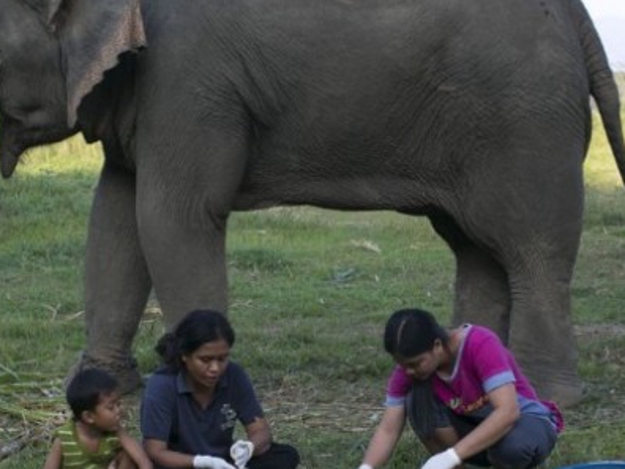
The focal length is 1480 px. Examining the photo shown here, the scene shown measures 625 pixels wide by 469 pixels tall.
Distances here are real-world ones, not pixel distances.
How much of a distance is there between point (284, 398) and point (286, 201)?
3.03 ft

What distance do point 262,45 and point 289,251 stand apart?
224 inches

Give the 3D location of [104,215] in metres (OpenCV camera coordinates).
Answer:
(-0.91, -0.08, 6.48)

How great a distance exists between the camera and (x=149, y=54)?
587 cm

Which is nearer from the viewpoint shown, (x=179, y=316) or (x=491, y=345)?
(x=491, y=345)

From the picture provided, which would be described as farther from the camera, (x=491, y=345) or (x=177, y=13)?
(x=177, y=13)

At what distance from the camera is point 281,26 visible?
5.93 metres

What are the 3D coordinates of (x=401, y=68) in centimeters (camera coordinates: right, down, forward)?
(36, -66, 593)

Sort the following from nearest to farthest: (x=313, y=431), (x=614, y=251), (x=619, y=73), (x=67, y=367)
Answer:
(x=313, y=431), (x=67, y=367), (x=614, y=251), (x=619, y=73)

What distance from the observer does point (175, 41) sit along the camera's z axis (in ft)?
19.2

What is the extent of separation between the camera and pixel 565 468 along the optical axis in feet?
15.2

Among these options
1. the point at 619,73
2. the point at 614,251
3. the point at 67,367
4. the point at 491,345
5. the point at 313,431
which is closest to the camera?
the point at 491,345

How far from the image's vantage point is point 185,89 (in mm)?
5805

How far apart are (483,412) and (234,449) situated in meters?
0.80

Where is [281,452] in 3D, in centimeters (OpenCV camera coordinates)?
(-10, 71, 480)

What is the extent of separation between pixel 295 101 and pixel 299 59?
0.58ft

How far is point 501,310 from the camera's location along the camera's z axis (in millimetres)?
6504

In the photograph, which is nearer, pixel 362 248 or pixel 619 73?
pixel 362 248

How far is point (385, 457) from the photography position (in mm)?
4641

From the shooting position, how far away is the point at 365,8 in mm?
5900

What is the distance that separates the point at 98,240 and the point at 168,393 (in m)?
1.91

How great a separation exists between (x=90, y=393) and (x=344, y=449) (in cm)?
122

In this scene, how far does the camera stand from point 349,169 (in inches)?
240
